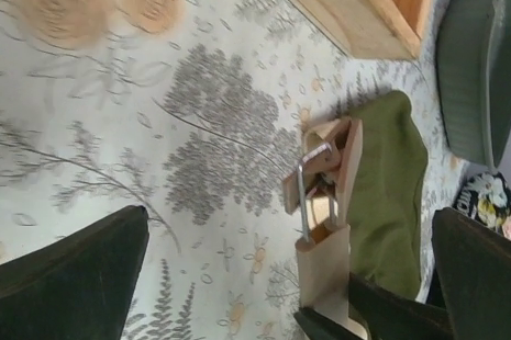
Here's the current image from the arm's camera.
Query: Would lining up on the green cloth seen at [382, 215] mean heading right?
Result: Yes.
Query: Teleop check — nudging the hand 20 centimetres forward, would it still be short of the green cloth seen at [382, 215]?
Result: No.
